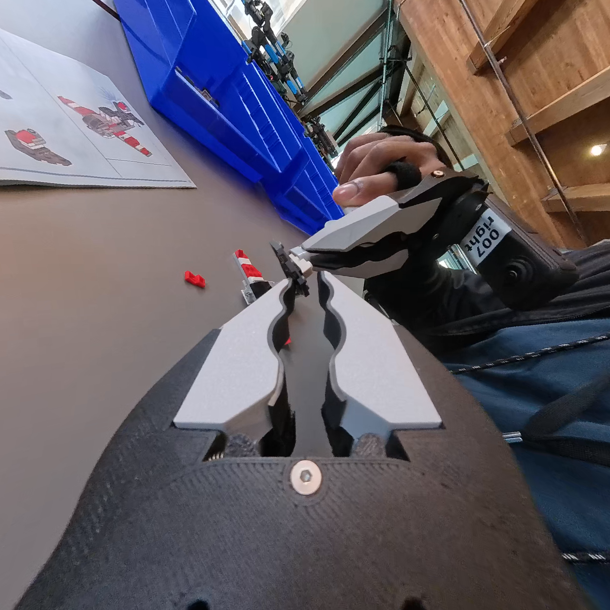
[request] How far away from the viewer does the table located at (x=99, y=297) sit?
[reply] 14.0 centimetres from the camera.
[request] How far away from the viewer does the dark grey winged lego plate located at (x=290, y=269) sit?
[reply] 14.9 centimetres from the camera.
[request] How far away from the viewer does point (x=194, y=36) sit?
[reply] 45.1 centimetres from the camera.
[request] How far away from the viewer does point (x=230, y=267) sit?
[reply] 25.9 centimetres from the camera.
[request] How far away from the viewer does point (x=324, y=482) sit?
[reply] 5.0 centimetres from the camera.
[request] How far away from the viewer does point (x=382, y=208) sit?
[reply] 15.9 centimetres from the camera.
